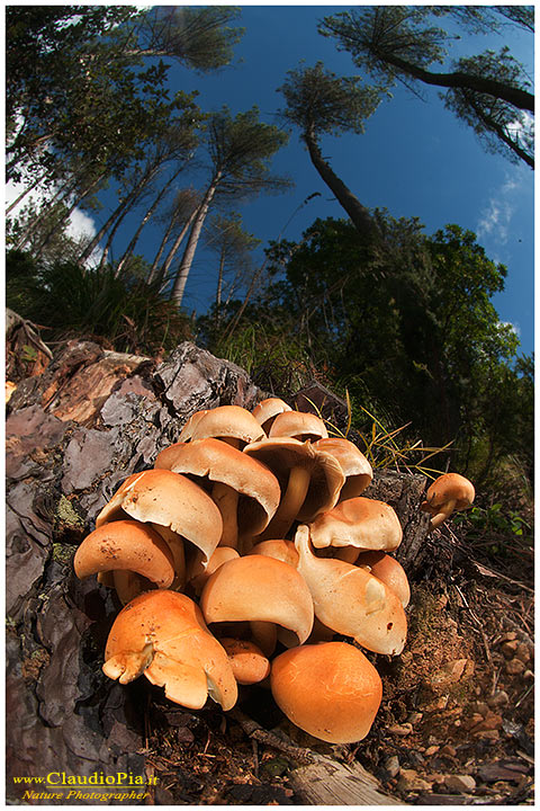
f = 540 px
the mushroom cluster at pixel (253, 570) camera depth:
0.22 m
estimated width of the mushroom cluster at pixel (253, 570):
0.14 m
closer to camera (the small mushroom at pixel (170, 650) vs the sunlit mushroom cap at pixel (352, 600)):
the small mushroom
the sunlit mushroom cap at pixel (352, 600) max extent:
0.07 m
